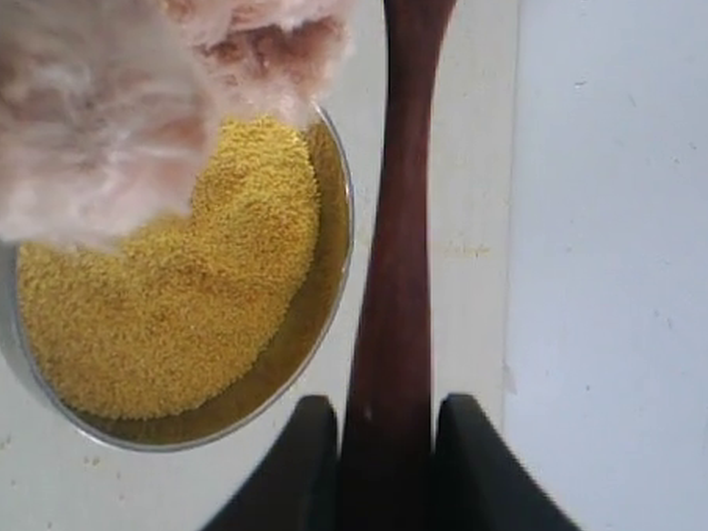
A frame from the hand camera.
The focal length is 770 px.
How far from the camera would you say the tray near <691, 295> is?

471 mm.

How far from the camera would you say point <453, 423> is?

105 mm.

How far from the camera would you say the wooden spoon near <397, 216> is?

110 mm.

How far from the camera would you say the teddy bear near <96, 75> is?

115 mm.

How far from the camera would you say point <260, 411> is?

305 mm.

